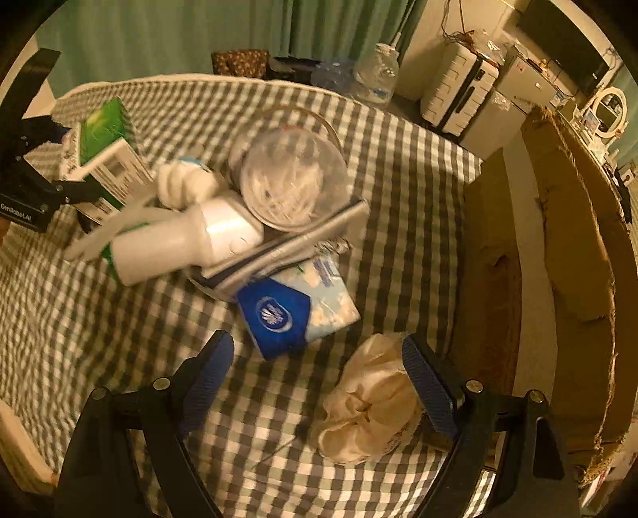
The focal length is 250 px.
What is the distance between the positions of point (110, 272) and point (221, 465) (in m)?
0.19

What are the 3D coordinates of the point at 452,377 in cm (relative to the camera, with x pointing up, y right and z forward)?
(-4.0, 4.8, 7.3)

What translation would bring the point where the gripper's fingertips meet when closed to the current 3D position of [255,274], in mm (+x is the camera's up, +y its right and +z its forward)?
(33, -36, 4)

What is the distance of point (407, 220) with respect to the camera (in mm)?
214

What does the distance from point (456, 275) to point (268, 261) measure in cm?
16.8

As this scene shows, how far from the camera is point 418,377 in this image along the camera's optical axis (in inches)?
3.45

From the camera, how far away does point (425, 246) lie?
0.679ft

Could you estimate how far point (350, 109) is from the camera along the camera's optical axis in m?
0.24

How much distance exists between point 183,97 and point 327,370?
0.37m

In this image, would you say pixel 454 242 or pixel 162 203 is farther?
pixel 454 242

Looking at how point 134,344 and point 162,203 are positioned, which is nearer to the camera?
point 134,344

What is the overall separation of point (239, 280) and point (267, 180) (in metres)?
0.06

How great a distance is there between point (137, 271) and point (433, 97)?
1539mm

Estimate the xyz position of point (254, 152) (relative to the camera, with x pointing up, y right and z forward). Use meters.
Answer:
(0.067, -0.037, 0.128)

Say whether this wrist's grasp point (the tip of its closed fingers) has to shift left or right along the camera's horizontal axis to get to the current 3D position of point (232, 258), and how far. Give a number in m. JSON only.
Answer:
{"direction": "left", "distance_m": 0.050}

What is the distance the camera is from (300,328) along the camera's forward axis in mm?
153

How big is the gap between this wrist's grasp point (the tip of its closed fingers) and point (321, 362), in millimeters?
49

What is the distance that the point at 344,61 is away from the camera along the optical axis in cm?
109.4

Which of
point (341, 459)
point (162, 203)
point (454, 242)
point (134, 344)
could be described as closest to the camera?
point (341, 459)

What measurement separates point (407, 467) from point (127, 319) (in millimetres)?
263

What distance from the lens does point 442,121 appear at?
1.14 m

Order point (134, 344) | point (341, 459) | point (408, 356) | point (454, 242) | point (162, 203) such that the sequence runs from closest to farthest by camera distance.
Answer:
point (408, 356) → point (341, 459) → point (134, 344) → point (162, 203) → point (454, 242)

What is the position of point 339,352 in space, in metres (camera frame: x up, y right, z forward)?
(-0.062, 0.016, 0.170)

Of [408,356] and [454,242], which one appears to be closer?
[408,356]

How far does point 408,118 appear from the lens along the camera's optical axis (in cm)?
127.2

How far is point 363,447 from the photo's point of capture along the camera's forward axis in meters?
0.12

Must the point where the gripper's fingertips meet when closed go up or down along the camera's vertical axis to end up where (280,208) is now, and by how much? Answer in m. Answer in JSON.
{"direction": "up", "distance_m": 0.070}
